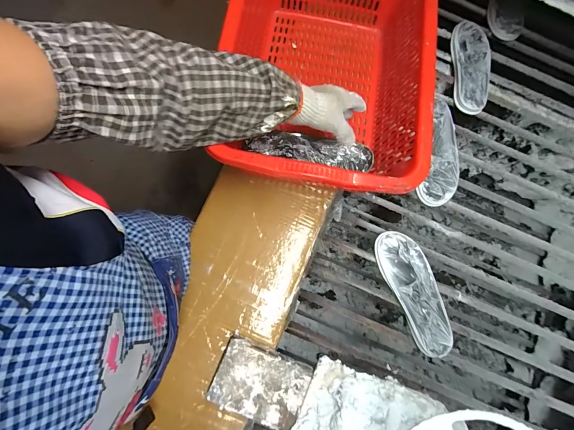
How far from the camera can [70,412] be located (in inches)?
9.06

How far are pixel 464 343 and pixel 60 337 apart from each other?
1.289 metres

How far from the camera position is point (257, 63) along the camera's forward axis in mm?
402

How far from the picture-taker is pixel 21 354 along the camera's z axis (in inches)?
7.30

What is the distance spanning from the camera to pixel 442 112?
732 mm

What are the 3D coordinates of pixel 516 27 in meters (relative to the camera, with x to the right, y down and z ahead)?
(0.638, -0.522, 0.817)

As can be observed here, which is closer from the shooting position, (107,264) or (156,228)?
(107,264)

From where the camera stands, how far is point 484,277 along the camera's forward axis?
2.250ft

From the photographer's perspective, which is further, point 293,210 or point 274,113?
point 293,210

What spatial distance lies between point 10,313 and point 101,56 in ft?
0.661

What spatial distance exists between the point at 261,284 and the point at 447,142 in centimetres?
56.2

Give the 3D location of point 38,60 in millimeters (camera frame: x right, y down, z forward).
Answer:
(-170, -105, 200)

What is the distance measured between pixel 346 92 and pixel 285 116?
0.450 ft

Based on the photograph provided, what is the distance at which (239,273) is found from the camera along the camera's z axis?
574 millimetres

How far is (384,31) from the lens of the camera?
2.354 ft

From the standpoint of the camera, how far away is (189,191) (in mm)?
1435

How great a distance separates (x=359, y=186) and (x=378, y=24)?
51.0cm

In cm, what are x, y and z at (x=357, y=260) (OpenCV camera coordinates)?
(29.8, 19.2, 124.7)

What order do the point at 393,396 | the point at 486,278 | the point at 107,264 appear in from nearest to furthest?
the point at 107,264 < the point at 393,396 < the point at 486,278

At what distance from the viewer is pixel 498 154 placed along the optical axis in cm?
101.2

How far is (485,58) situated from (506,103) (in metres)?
0.134

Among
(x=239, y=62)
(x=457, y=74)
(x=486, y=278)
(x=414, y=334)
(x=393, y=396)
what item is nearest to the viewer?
(x=239, y=62)
